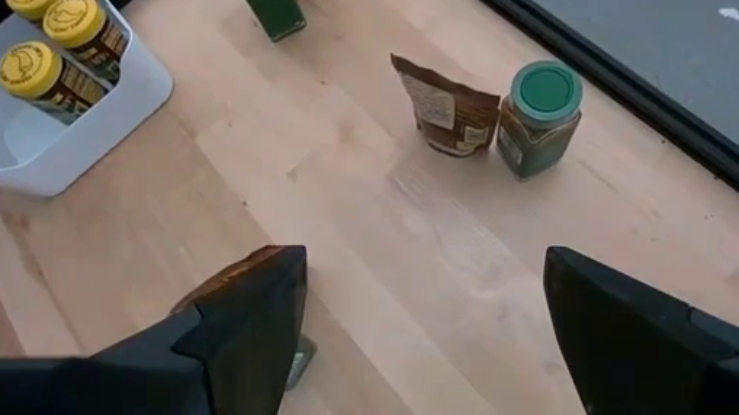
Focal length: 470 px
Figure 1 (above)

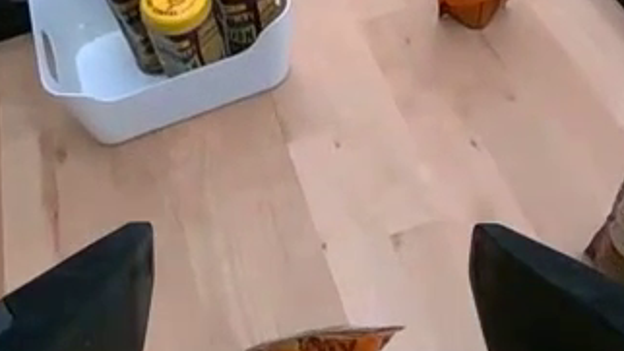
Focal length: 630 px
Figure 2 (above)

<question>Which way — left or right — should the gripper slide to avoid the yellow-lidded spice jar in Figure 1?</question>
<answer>Right.</answer>
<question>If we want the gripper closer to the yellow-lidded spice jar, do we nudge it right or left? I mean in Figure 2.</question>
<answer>Left.</answer>
